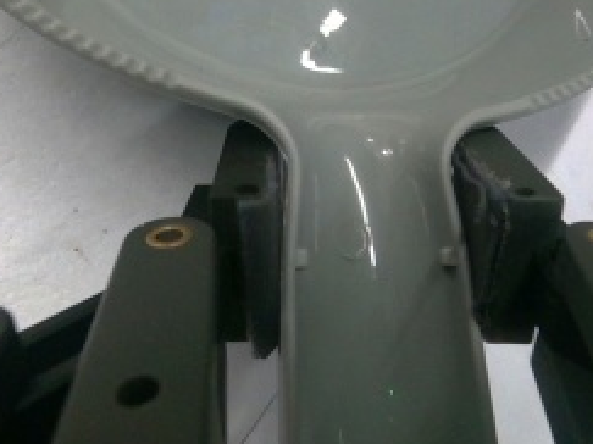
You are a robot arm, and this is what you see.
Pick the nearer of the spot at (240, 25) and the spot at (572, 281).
the spot at (572, 281)

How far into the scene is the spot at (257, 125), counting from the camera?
approx. 3.7 inches

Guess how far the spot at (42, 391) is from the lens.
approx. 2.5 inches

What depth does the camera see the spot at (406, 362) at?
approx. 3.3 inches

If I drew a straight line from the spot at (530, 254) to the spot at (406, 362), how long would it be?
approx. 1.0 inches

